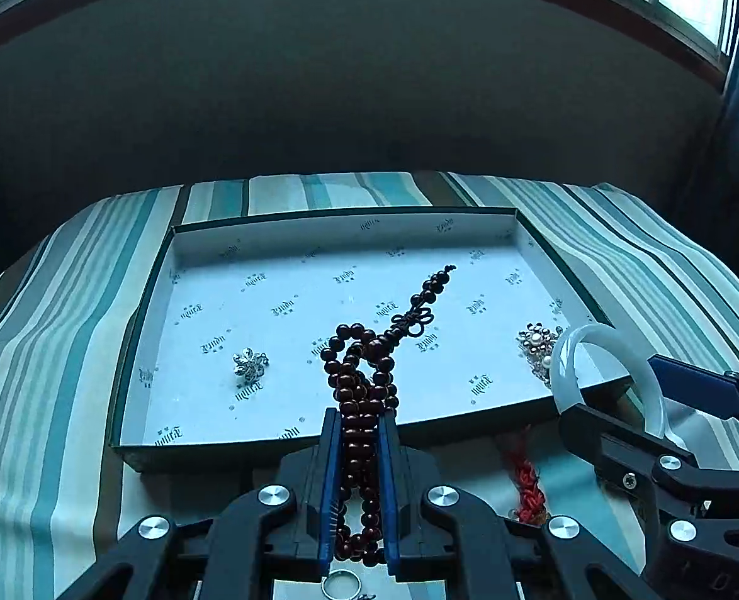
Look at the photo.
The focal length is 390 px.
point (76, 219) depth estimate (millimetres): 421
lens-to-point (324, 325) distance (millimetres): 276
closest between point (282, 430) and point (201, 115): point (282, 430)
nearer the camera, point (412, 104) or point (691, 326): point (691, 326)
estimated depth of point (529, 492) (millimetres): 179
